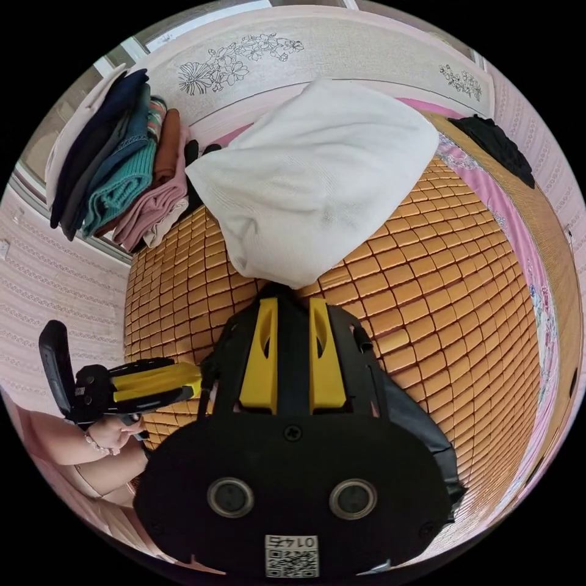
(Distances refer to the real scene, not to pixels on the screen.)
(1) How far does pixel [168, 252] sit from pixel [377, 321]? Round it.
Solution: That's roughly 41cm.
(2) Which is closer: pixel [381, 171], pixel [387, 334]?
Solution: The closer one is pixel [381, 171].
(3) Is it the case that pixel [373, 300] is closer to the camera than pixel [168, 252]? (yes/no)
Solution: Yes.
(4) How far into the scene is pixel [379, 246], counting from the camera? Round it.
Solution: Roughly 21cm.
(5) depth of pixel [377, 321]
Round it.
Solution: Maybe 19cm.
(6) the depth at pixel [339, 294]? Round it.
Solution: I'd say 21cm.
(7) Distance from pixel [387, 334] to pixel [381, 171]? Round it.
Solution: Close to 18cm.
